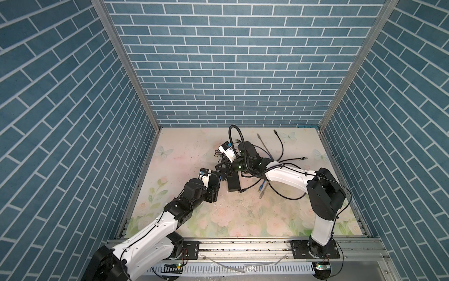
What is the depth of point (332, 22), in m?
0.782
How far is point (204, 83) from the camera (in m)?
1.010
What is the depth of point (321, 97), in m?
1.088
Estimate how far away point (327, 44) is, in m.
0.854
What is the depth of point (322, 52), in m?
0.882
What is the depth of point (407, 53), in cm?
66.3
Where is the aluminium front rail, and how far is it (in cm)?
(197, 251), 74.5 cm
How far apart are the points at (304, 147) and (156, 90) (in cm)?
100.5
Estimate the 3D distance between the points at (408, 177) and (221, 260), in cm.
81.0
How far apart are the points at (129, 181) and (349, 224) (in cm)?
114.7
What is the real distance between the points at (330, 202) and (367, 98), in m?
0.663
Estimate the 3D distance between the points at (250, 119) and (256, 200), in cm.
57.7
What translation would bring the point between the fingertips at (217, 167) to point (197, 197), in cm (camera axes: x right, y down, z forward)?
-5.8, 8.7, -18.5
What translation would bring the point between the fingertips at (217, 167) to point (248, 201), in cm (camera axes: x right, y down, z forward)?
15.9, 18.8, 6.1
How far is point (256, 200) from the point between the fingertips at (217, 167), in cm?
28.0
